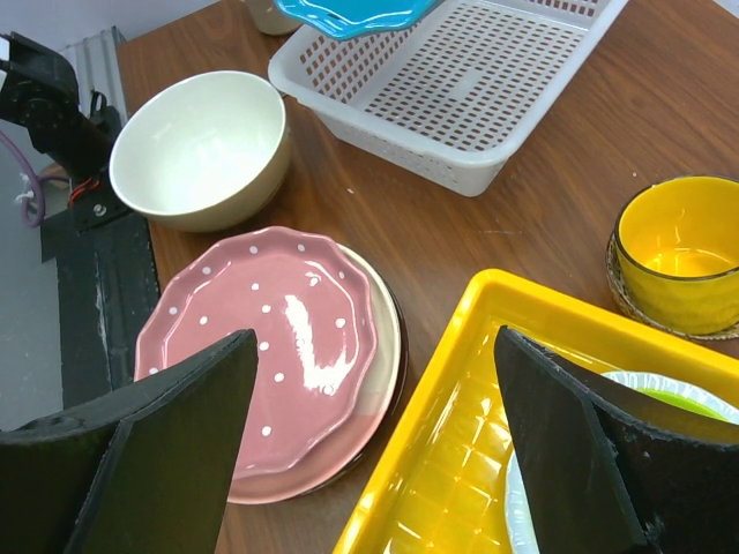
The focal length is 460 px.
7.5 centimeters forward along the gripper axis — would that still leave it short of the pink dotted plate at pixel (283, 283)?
Yep

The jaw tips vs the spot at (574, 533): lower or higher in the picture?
In the picture, the jaw tips appear higher than the spot at (574, 533).

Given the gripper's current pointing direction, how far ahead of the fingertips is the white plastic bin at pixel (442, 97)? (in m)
About 0.414 meters.

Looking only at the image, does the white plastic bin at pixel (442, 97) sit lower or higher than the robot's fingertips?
In the image, the white plastic bin at pixel (442, 97) appears higher than the robot's fingertips.

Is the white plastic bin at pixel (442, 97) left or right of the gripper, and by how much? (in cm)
Approximately 7.4 centimeters right.

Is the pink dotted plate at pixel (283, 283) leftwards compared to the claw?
Yep

